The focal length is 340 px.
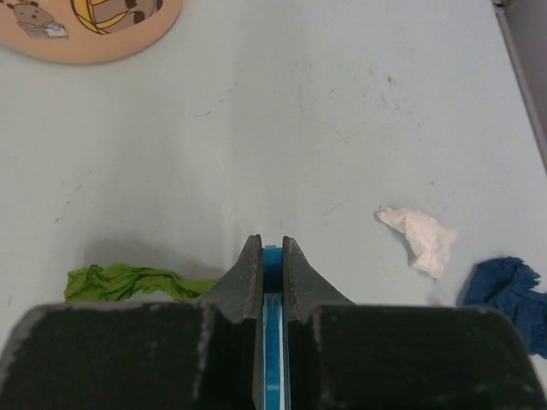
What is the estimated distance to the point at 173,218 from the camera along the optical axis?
0.273 m

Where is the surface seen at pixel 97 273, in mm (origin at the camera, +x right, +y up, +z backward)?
(-125, -46, -229)

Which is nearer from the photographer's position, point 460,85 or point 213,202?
point 213,202

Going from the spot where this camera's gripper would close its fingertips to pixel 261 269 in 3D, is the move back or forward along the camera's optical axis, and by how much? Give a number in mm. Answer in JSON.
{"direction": "back", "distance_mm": 44}

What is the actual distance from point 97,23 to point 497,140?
0.404m

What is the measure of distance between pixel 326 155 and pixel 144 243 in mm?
179

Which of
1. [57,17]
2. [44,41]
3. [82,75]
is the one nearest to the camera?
[57,17]

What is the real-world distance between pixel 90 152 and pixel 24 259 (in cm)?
9.6

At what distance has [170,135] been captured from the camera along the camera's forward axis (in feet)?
0.978

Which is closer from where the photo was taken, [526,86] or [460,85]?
[460,85]

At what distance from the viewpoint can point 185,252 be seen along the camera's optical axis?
26.6 centimetres

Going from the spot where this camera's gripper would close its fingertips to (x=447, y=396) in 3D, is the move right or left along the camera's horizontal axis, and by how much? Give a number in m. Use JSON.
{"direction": "right", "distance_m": 0.017}

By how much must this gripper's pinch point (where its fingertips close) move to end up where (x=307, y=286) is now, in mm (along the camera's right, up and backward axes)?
(9, -4, 59)

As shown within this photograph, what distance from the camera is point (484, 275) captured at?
0.980 ft

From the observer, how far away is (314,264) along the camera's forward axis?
0.280 metres

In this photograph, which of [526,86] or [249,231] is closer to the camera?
[249,231]

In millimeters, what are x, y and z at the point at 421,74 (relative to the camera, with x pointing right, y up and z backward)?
(165, 151, -378)

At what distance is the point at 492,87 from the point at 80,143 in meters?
0.446

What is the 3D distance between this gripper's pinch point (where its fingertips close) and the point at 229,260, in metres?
0.128

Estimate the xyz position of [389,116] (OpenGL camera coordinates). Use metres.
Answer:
(0.117, 0.095, -0.348)

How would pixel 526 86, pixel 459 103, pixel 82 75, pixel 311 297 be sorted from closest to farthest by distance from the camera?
pixel 311 297
pixel 82 75
pixel 459 103
pixel 526 86

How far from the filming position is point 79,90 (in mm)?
298

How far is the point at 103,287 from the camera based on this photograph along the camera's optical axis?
0.755ft

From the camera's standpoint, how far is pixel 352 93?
35.0cm

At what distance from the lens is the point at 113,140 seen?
0.942 feet

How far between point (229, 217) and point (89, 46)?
0.615 ft

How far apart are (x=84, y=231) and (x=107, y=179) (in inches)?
1.82
